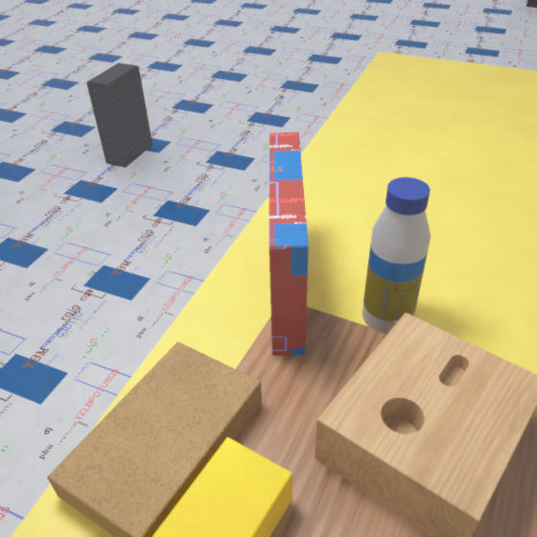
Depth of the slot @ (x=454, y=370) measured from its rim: 0.5in
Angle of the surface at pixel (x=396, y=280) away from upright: 0 deg
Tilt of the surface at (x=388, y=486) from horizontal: 90 deg
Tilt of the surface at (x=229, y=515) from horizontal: 0 deg
